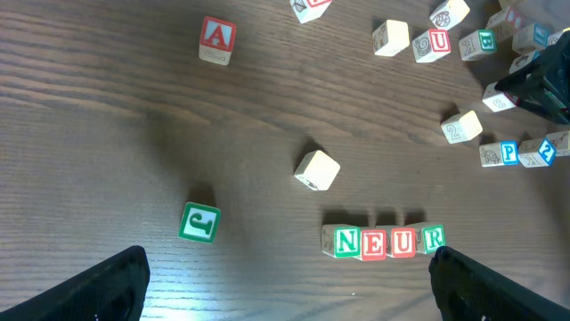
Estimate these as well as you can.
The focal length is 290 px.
**Question:** If you packed items into a bag while scanning the picture left to right, would the green cube seen at <200, 218> go in after the pale-sided cube seen at <390, 36>?
[a] yes [b] no
**Answer:** b

**Question:** To move the green cube seen at <200, 218> onto the spot of the pale-sided cube seen at <390, 36> by the shortest path, which way does it go in the image, left or right?
[a] right [b] left
**Answer:** a

